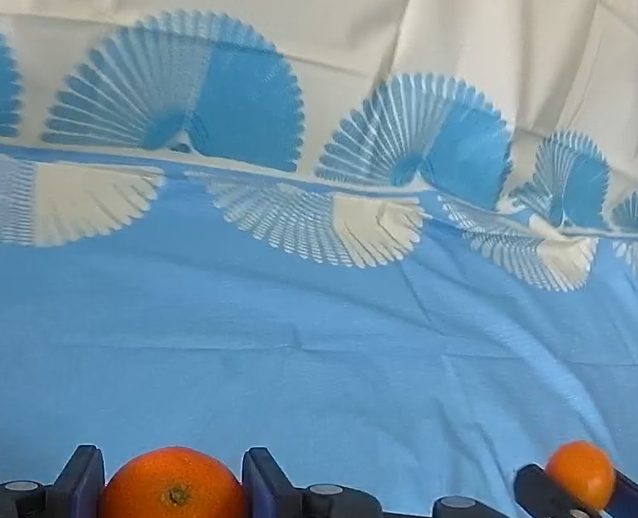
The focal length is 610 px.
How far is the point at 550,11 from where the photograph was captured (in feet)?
2.29

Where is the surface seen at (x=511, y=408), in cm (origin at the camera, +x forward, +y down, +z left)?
(50.9, 12.6, -17.5)

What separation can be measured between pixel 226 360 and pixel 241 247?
0.14m

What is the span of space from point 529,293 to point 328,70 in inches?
12.95

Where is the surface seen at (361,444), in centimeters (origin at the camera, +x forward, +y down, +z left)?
(42.3, 13.1, -3.4)

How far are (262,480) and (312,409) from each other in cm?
31.9

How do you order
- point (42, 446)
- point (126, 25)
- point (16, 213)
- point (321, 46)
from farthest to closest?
point (321, 46) > point (126, 25) > point (16, 213) > point (42, 446)

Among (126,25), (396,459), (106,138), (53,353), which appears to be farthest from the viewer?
(106,138)

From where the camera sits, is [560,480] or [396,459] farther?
[396,459]

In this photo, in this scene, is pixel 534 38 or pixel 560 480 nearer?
pixel 560 480

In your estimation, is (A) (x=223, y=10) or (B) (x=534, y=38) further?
(B) (x=534, y=38)

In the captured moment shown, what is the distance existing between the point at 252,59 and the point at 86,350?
34.1 cm

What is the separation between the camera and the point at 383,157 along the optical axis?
0.70 m

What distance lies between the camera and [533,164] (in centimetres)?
78.0

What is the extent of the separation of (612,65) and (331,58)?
468 mm

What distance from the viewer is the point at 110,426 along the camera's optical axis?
35.8 centimetres

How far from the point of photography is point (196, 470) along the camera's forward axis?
123 millimetres

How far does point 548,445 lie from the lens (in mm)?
491

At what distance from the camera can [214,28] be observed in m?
0.56

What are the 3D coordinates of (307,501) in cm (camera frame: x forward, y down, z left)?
(10.3, 4.3, 0.1)

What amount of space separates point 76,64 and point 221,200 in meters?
0.19

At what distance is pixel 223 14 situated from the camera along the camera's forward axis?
553mm

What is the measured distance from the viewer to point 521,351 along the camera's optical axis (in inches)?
22.67
